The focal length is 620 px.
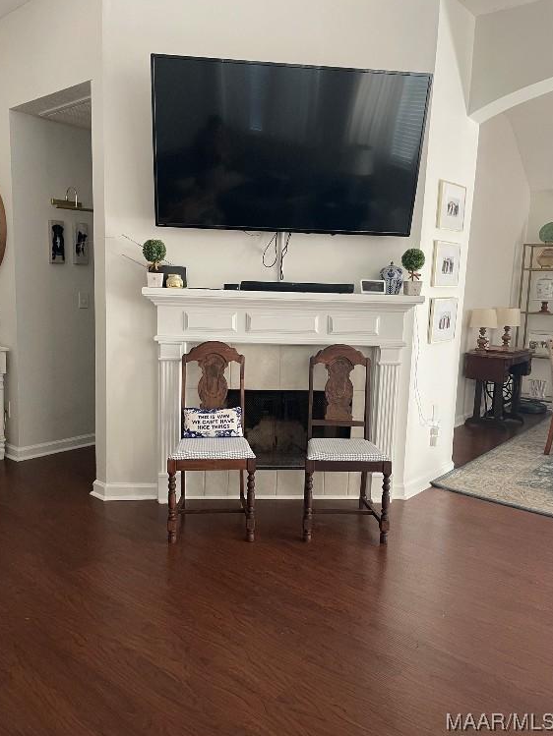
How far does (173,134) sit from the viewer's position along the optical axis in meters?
3.26

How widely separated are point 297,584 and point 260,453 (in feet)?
3.64

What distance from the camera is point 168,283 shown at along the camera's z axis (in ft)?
11.1

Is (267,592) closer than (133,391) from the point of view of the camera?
Yes

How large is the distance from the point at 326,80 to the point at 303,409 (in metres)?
1.86

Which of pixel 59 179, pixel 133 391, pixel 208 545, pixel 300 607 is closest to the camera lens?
pixel 300 607

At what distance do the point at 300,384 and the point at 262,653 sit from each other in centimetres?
174

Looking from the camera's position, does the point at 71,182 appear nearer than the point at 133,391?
No

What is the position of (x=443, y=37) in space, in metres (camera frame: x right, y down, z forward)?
(0.97, -1.92, 3.57)

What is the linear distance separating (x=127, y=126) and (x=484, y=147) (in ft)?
11.9

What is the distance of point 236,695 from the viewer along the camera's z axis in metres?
2.02

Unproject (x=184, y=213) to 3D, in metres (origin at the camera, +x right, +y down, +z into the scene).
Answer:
(-0.51, -0.85, 3.39)

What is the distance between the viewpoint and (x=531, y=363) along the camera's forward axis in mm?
6613

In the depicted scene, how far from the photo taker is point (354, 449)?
10.6 feet

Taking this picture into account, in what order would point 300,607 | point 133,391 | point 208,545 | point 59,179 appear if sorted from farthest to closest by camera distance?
point 59,179
point 133,391
point 208,545
point 300,607

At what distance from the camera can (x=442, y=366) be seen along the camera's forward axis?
410cm

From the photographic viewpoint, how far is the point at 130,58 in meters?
3.38

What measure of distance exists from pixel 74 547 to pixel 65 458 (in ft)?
5.06

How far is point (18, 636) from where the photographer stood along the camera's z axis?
230cm

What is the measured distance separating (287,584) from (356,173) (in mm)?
2192

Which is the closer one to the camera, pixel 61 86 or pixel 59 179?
pixel 61 86

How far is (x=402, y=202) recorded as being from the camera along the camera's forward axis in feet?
11.5

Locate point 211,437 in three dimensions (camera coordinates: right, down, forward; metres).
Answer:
(-0.35, 0.38, 3.35)
